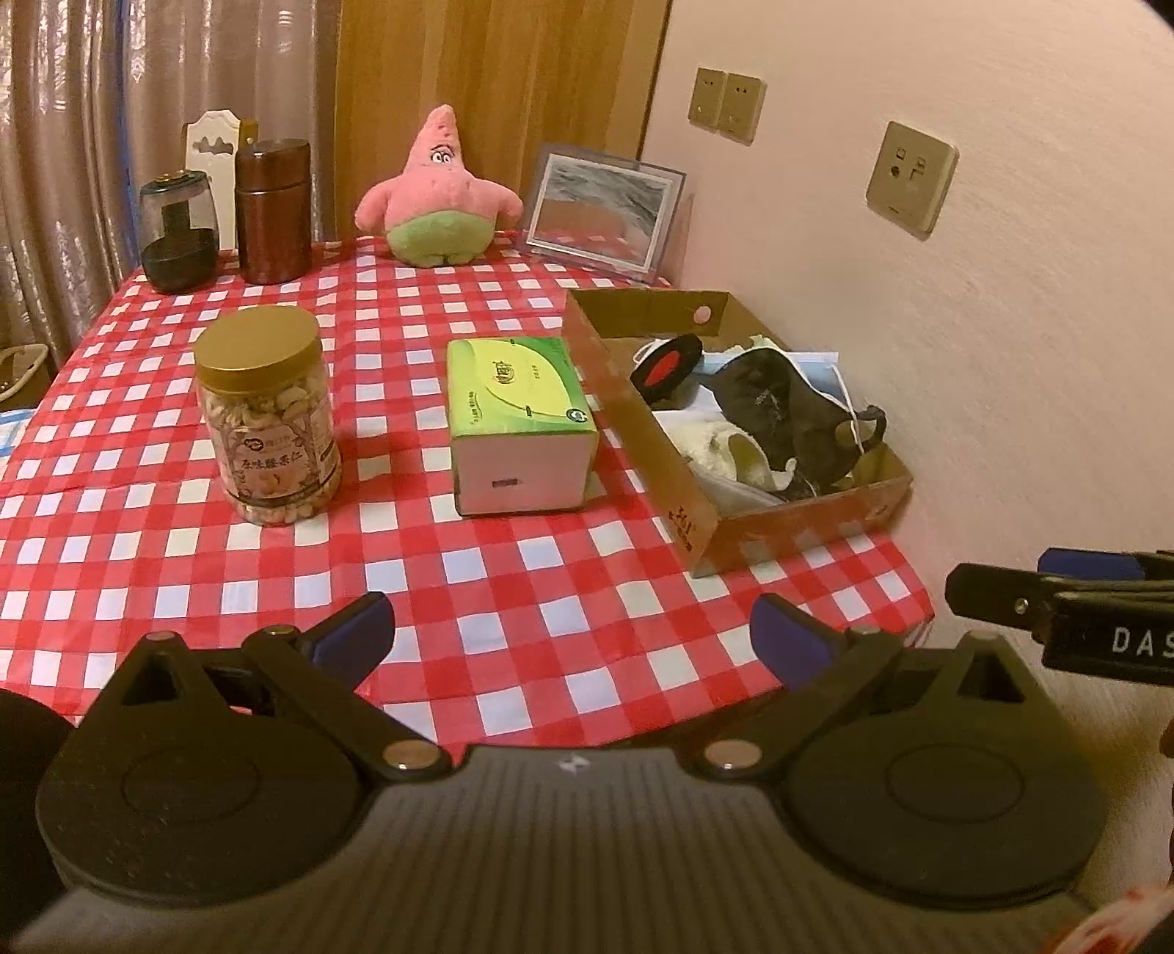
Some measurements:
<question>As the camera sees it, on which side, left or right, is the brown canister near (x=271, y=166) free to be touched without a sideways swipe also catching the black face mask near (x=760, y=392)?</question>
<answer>left</answer>
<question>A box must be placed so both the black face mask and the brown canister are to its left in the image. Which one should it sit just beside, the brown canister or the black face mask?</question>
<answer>the black face mask</answer>
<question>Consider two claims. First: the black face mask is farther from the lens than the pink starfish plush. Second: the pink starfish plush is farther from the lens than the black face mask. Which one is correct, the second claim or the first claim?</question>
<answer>the second claim</answer>
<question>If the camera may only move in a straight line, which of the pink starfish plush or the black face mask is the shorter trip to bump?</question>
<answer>the black face mask</answer>
